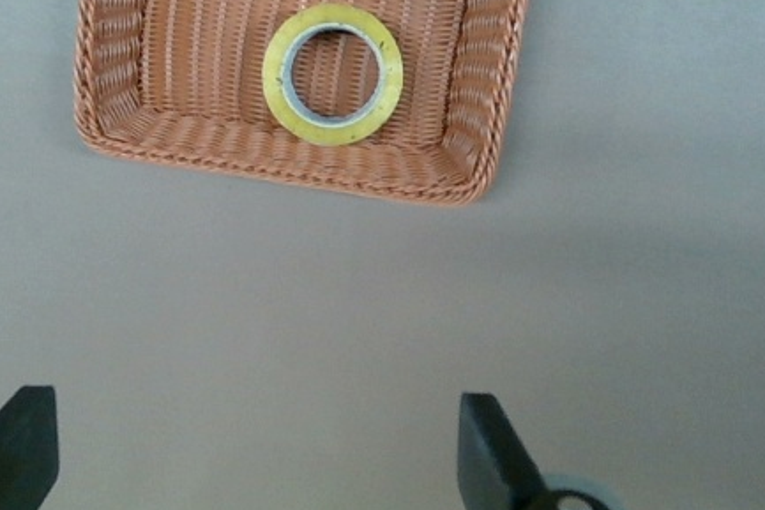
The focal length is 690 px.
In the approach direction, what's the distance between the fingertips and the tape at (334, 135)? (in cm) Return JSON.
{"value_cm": 42.6}
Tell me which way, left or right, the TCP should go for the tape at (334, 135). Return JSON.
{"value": "right"}
